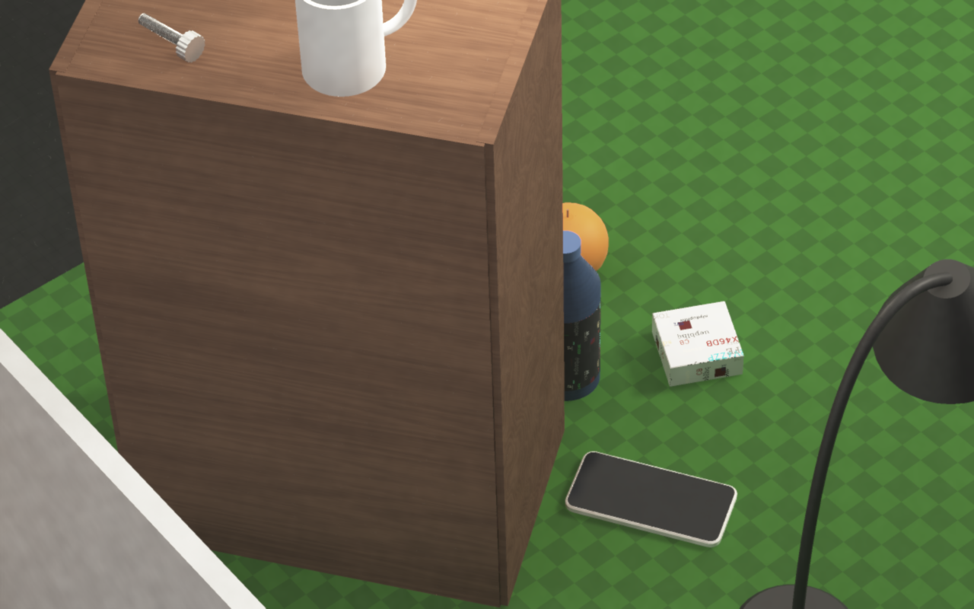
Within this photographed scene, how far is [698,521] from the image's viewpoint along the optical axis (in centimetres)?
281.8

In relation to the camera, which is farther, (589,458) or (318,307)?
(589,458)

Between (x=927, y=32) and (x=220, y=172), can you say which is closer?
(x=220, y=172)

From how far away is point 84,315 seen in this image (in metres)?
3.03

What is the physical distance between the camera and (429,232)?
94.97 inches

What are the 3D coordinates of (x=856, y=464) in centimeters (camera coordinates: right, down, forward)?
(35.7, 15.5, 287.1)

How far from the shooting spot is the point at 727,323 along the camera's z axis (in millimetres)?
2961

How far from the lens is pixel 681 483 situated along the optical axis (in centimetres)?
285.0

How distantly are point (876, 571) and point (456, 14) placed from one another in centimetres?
71.8

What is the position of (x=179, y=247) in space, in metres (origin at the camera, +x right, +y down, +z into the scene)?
(-0.260, -0.049, 2.507)

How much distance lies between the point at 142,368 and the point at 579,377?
48.1cm

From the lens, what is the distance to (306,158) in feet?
7.83

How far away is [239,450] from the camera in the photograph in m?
2.69

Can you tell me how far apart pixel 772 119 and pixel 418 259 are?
2.807 feet

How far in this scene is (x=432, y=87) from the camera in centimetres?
237.0

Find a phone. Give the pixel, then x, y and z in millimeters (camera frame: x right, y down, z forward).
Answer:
[651,498], at (158, 186, 2838)

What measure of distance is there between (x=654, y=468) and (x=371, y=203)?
57.6cm

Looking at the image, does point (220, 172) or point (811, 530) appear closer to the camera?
point (220, 172)
